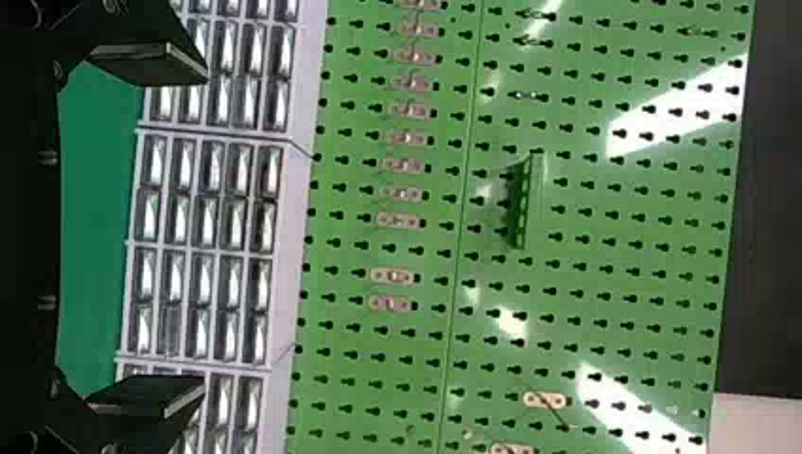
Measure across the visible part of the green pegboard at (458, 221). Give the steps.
Physical span ~ 76.3 cm
Endpoints: (311, 208), (728, 246)
Span in pixels = sqrt((728 - 311)**2 + (246 - 208)**2) = 419 px
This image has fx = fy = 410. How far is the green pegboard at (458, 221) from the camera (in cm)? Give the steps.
Distance from the camera = focal length * physical span / span in pixels = 410 * 76.3 / 419 = 74.7 cm
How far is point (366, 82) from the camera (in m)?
0.739
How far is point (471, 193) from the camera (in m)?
0.741
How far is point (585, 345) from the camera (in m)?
0.743
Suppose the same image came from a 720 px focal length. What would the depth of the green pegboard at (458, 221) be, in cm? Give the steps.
Distance from the camera = focal length * physical span / span in pixels = 720 * 76.3 / 419 = 131.1 cm
